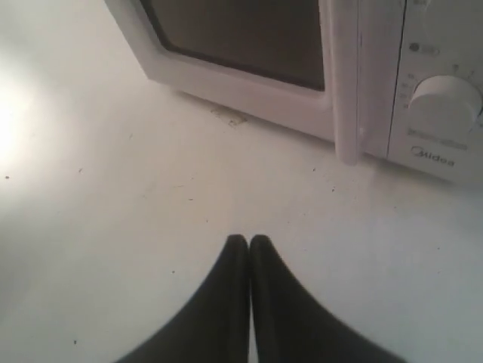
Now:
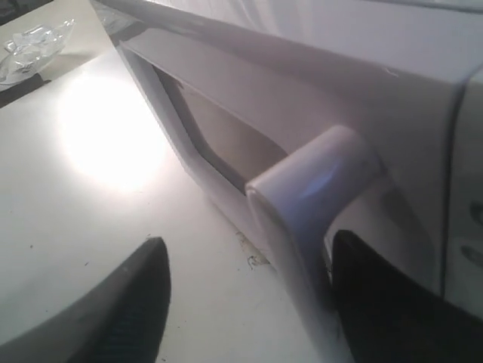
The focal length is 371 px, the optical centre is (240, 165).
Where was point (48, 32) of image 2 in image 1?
out of view
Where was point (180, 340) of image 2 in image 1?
[204, 180]
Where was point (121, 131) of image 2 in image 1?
[59, 69]
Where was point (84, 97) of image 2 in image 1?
out of view
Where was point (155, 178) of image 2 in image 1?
[120, 95]
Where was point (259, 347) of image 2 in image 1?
[263, 163]
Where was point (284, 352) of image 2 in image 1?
[280, 159]
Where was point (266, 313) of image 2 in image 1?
[260, 146]
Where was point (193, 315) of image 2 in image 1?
[207, 164]
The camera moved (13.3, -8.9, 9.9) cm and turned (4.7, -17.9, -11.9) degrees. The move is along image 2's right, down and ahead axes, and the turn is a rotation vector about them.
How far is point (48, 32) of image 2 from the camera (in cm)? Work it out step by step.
In image 1: out of view, so can't triangulate
Depth by eye ~ 112.0 cm
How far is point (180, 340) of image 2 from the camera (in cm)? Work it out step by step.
In image 1: (204, 180)
Lens distortion: small
With the camera's turn undone = (204, 180) rotated by (-4.7, 17.9, 11.9) degrees = (315, 216)
Disparity in x = 315 - 180 = 135 px
Pixels from centre = 315 - 240 = 75 px
Depth = (focal length * move right - pixels from centre * move ahead) / disparity = (371 * 13.3 - 75 * 9.9) / 135 = (4934.3 - 742.5) / 135 = 4191.8 / 135 = 31.1 cm
